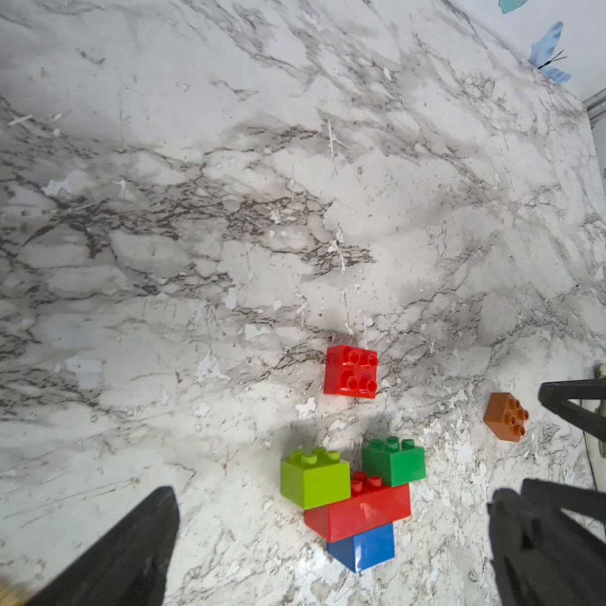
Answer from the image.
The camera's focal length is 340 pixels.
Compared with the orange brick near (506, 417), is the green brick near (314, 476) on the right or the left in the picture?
left

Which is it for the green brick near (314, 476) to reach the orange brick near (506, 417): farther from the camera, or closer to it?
farther

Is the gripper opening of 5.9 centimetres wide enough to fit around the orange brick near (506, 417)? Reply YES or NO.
YES

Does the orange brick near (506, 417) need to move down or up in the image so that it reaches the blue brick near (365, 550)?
down

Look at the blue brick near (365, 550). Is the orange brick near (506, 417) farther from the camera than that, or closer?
farther

